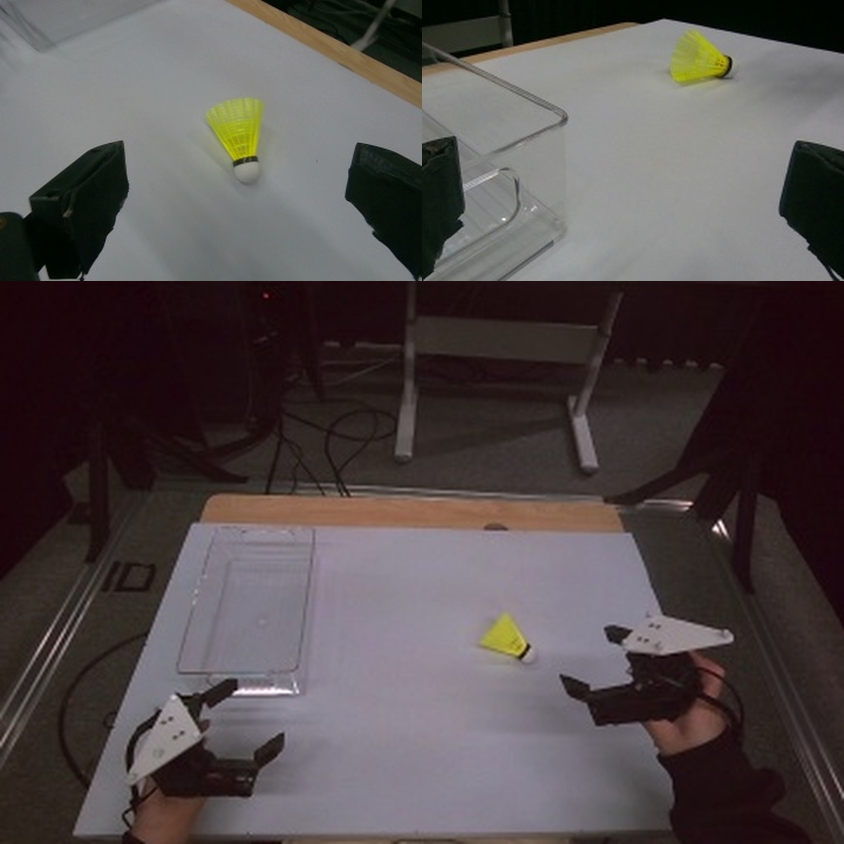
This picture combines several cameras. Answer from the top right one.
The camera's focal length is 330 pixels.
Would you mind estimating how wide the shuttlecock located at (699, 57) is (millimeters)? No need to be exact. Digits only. 66
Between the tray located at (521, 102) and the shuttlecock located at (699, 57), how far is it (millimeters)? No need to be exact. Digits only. 282
